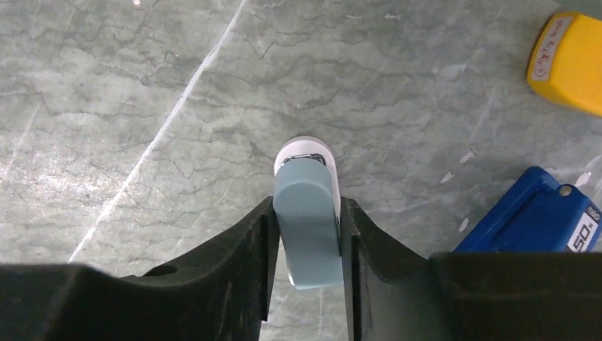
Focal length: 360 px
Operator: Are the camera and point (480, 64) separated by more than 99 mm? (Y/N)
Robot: Y.
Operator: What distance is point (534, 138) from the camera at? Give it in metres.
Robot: Its depth is about 0.180 m.
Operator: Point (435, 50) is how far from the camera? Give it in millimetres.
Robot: It's about 158 mm away.
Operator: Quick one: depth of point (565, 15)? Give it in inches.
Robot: The camera is 5.9 in from point (565, 15).
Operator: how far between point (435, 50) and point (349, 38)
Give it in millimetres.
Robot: The distance is about 42 mm.
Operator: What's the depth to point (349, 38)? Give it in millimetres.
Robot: 152 mm from the camera.
